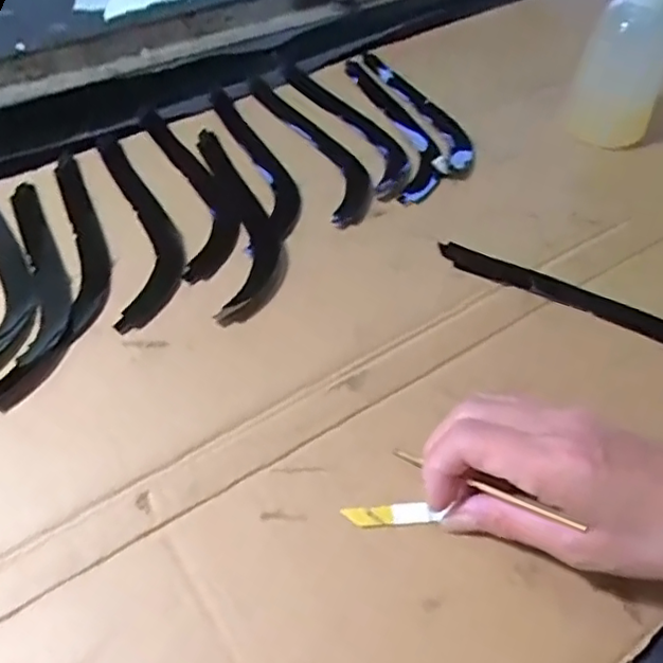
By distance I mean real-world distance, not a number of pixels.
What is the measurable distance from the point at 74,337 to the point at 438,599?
251 mm

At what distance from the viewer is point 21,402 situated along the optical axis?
352 mm

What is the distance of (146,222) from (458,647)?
33.5 centimetres

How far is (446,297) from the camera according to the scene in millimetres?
408

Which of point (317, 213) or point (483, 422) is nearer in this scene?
point (483, 422)

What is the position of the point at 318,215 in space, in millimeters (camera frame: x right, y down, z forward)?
(-9, -82, 457)

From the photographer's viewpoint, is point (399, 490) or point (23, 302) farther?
point (23, 302)

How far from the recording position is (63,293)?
15.95 inches

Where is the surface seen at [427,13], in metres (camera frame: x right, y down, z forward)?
(0.101, -0.337, 0.683)

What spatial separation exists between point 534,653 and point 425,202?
0.983ft

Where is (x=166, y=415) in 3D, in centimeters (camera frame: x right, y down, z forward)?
(-8.9, 4.5, 34.9)

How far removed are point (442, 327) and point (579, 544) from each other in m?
0.16

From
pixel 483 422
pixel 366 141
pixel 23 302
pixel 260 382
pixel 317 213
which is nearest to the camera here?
pixel 483 422

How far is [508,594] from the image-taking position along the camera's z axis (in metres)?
0.29

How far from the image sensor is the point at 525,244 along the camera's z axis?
438mm

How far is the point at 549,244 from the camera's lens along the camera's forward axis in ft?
1.44

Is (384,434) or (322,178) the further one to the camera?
(322,178)

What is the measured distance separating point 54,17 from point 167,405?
58.2 centimetres

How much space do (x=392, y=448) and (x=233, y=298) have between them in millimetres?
138

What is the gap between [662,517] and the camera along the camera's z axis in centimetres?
25.0

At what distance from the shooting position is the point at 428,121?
0.54 m

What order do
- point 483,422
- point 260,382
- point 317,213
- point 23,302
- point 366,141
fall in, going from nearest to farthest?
point 483,422 < point 260,382 < point 23,302 < point 317,213 < point 366,141

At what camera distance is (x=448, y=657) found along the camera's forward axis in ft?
0.91
